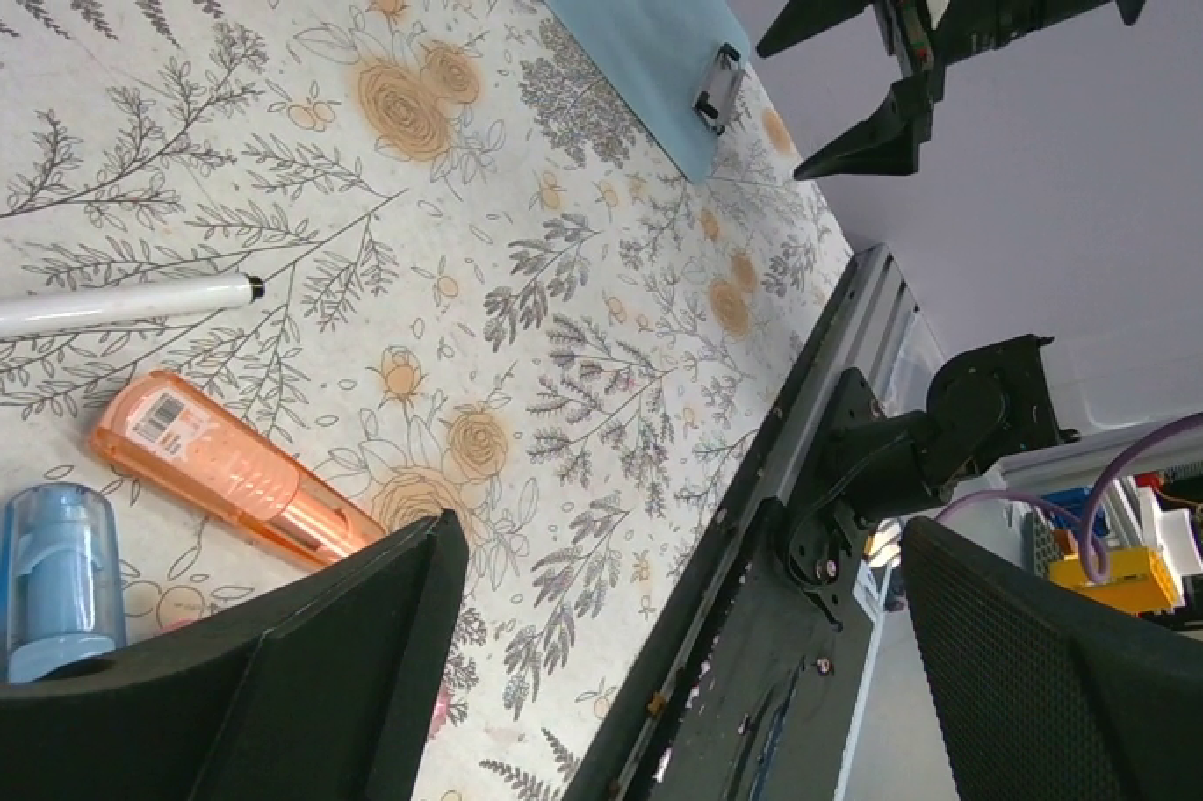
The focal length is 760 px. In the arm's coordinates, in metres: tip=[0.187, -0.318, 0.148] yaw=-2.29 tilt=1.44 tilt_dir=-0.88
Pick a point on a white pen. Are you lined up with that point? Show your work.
White pen: at (108, 311)
Going straight down, the gripper lands at: (334, 629)
Offset right in the image ≈ -0.083 m
Offset up in the image ≈ 0.066 m
Image right, in the arm's axes = (cos(yaw), sin(yaw)) = (cos(-2.29), sin(-2.29)) = (-0.659, -0.752)
Image up, in the arm's axes = (-sin(yaw), cos(yaw)) = (0.752, -0.659)
Move = offset right × image right + offset up × image up = -0.083 × (-0.659, -0.752) + 0.066 × (0.752, -0.659) = (0.104, 0.019) m
Target = tip + move = (0.187, -0.318) + (0.104, 0.019) = (0.291, -0.299) m
Length of the move = √(0.104² + 0.019²) = 0.106 m
Lined up (within 0.02 m)? 0.106 ≥ 0.02, so no
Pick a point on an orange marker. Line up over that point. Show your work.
Orange marker: at (229, 471)
Going straight down, the gripper lands at: (334, 629)
Offset right in the image ≈ -0.045 m
Offset up in the image ≈ 0.033 m
Image right, in the arm's axes = (cos(yaw), sin(yaw)) = (cos(-2.29), sin(-2.29)) = (-0.659, -0.752)
Image up, in the arm's axes = (-sin(yaw), cos(yaw)) = (0.752, -0.659)
Move = offset right × image right + offset up × image up = -0.045 × (-0.659, -0.752) + 0.033 × (0.752, -0.659) = (0.054, 0.012) m
Target = tip + move = (0.187, -0.318) + (0.054, 0.012) = (0.241, -0.306) m
Length of the move = √(0.054² + 0.012²) = 0.055 m
Lined up already (within 0.02 m)? 0.055 ≥ 0.02, so no
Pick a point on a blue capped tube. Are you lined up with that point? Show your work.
Blue capped tube: at (57, 580)
Going straight down, the gripper lands at: (334, 629)
Offset right in the image ≈ -0.073 m
Offset up in the image ≈ -0.005 m (as if seen from straight overhead; perspective puts the point's pixel above the landing spot)
Image right, in the arm's axes = (cos(yaw), sin(yaw)) = (cos(-2.29), sin(-2.29)) = (-0.659, -0.752)
Image up, in the arm's axes = (-sin(yaw), cos(yaw)) = (0.752, -0.659)
Move = offset right × image right + offset up × image up = -0.073 × (-0.659, -0.752) + (-0.005) × (0.752, -0.659) = (0.044, 0.058) m
Target = tip + move = (0.187, -0.318) + (0.044, 0.058) = (0.231, -0.260) m
Length of the move = √(0.044² + 0.058²) = 0.073 m
Lined up (within 0.02 m)? 0.073 ≥ 0.02, so no
